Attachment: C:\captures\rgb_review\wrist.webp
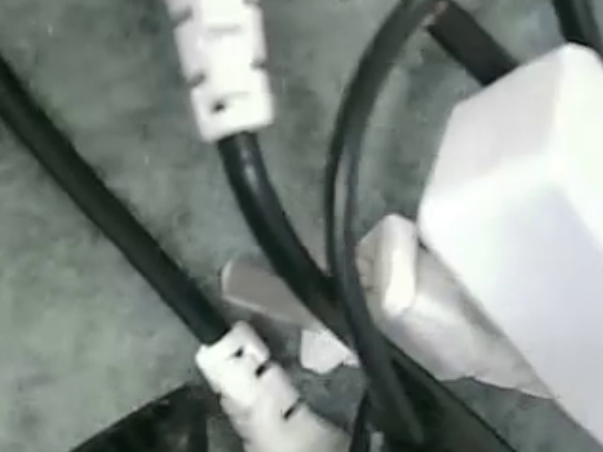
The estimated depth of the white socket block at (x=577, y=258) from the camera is 100 mm.
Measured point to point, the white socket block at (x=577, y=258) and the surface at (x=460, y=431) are 25 mm apart.
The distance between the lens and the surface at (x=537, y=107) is 103 mm.
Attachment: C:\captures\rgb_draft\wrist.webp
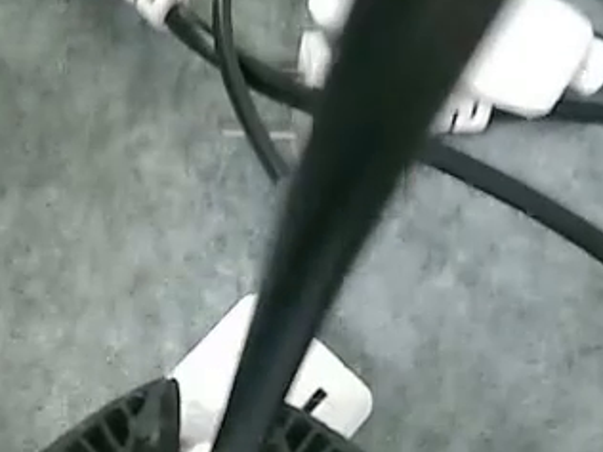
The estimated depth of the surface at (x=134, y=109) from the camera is 177 mm.
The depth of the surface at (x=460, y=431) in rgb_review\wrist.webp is 106 mm.
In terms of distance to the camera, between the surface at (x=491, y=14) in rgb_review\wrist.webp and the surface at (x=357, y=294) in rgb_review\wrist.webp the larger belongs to the surface at (x=491, y=14) in rgb_review\wrist.webp.
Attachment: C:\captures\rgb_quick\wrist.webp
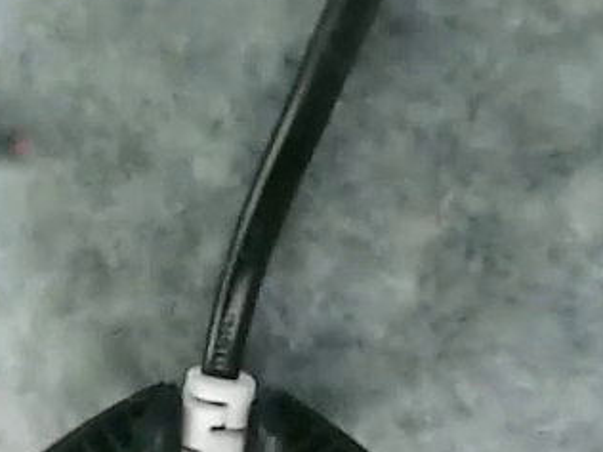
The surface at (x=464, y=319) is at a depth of 114 mm.
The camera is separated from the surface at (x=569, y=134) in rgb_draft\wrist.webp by 183 mm.
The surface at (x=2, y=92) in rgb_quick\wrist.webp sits 108 mm from the camera.
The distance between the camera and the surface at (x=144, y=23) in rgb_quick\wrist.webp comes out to 105 mm.
